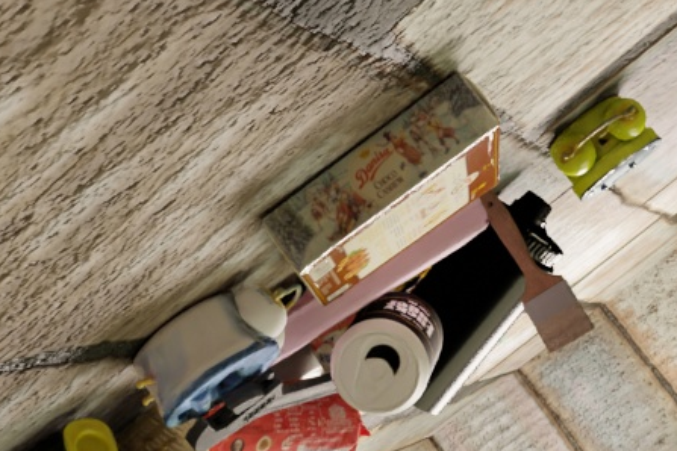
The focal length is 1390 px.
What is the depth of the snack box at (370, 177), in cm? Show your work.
Edges: (287, 260), (494, 112)
Real size across the line of sight ≈ 15.6 cm
Size in pixels = √((494 - 287)² + (260 - 112)²) = 254 px
Distance from the camera = focal length · real size / size in pixels = 1390 · 15.6 / 254 = 85.4 cm
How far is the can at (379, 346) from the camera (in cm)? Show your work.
Edges: (387, 293), (387, 416)
Real size across the line of sight ≈ 9.2 cm
Size in pixels = 416 - 293 = 123 px
Distance from the camera = focal length · real size / size in pixels = 1390 · 9.2 / 123 = 104.0 cm
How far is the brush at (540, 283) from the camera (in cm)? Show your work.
Edges: (492, 194), (568, 345)
Real size across the line of sight ≈ 13.3 cm
Size in pixels = √((568 - 492)² + (345 - 194)²) = 169 px
Distance from the camera = focal length · real size / size in pixels = 1390 · 13.3 / 169 = 109.4 cm
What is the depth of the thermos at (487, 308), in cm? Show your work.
Edges: (552, 238), (416, 408)
Real size across the line of sight ≈ 18.8 cm
Size in pixels = √((552 - 416)² + (408 - 238)²) = 218 px
Distance from the camera = focal length · real size / size in pixels = 1390 · 18.8 / 218 = 119.9 cm
